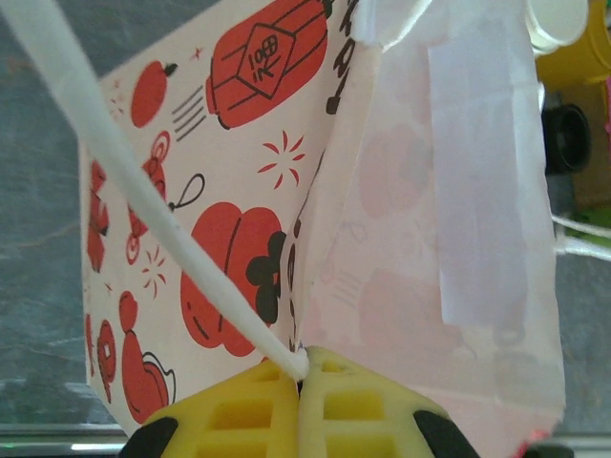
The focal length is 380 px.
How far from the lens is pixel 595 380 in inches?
23.68

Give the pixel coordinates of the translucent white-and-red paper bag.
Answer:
(449,239)

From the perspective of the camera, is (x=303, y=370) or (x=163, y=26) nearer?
(x=303, y=370)

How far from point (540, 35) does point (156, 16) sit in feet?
1.10

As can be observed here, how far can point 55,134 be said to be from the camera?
30.1cm

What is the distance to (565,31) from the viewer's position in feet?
1.06

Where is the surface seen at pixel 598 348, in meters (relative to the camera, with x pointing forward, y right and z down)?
(0.608, 0.486, 0.194)

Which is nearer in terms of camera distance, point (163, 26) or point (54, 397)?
point (54, 397)

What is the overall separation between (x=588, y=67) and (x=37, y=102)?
2.016 feet

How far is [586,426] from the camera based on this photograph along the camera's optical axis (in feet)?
1.93

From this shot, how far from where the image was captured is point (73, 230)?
0.997 ft

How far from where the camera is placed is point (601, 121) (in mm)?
532

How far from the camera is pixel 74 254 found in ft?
1.00

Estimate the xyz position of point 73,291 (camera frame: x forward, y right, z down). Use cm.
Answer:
(30.3, -18.5, 5.0)

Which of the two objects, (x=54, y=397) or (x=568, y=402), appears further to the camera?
(x=568, y=402)

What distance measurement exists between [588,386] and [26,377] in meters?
0.75

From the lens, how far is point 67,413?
298 mm

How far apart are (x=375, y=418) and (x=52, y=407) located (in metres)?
0.33
